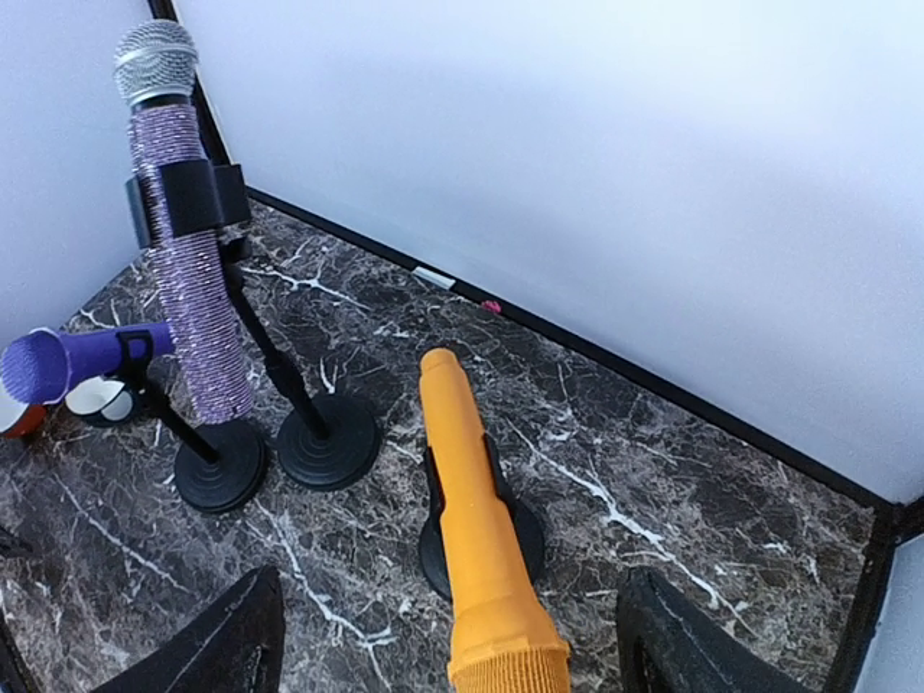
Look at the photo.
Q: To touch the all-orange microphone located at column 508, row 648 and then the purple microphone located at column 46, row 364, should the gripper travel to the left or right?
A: left
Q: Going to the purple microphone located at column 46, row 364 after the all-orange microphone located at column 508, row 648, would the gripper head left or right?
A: left
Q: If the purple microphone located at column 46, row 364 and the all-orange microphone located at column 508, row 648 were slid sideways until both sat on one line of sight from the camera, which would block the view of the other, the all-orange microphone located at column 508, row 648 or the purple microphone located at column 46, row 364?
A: the all-orange microphone
